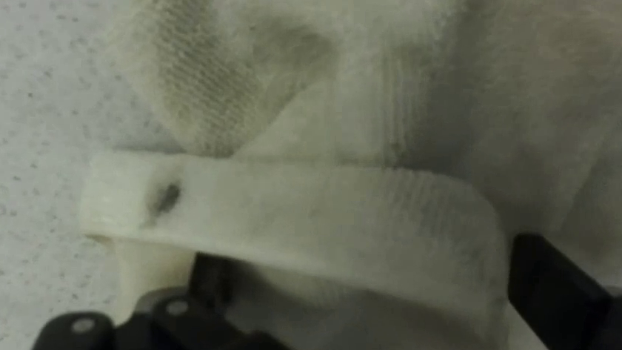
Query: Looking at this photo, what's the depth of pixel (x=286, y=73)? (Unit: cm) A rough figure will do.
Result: 15 centimetres from the camera.
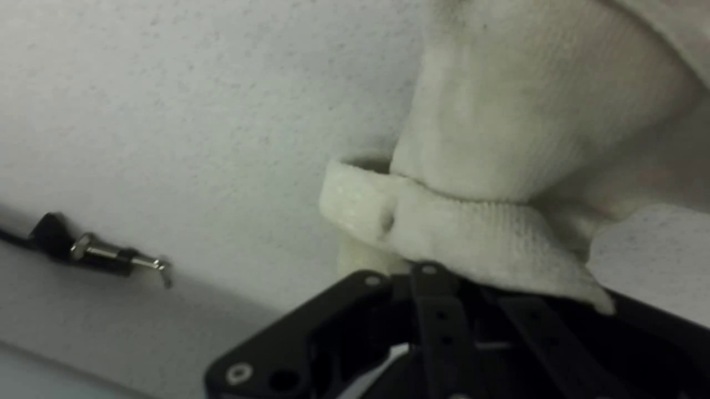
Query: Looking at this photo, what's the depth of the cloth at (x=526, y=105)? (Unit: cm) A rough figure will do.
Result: 14 centimetres from the camera.
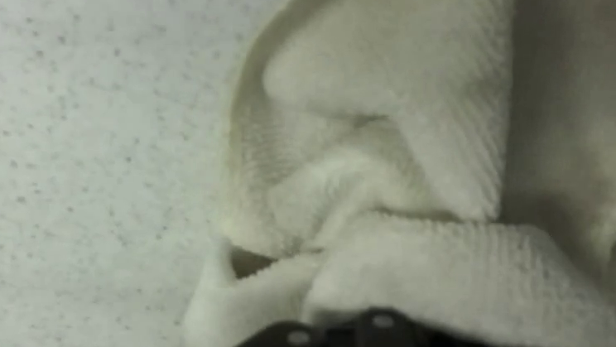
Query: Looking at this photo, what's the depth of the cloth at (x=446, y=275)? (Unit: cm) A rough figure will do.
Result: 13 centimetres from the camera.
